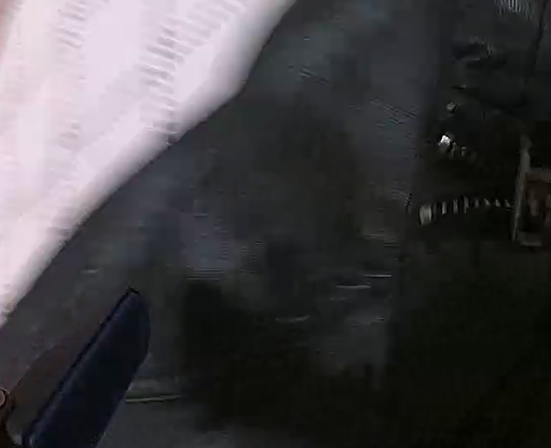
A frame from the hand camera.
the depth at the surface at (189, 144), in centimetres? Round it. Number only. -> 18
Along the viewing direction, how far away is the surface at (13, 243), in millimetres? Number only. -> 236
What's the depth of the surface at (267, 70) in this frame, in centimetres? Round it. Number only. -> 17
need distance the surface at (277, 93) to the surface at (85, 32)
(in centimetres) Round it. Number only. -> 12
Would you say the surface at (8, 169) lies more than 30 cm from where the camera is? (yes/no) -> No.
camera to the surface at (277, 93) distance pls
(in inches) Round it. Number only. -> 7
